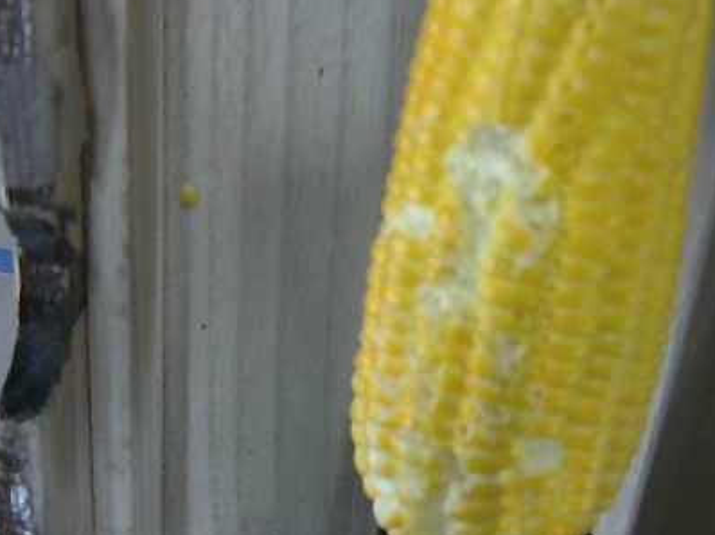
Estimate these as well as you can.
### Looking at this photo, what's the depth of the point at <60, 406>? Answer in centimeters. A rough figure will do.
17 centimeters.

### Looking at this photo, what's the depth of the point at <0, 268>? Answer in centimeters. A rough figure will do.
34 centimeters.

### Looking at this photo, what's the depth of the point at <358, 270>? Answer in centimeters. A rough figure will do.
20 centimeters.

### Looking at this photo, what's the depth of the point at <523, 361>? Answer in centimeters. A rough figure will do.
11 centimeters.

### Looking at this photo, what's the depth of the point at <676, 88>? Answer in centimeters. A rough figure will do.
11 centimeters.

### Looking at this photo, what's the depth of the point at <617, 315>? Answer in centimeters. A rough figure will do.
11 centimeters.

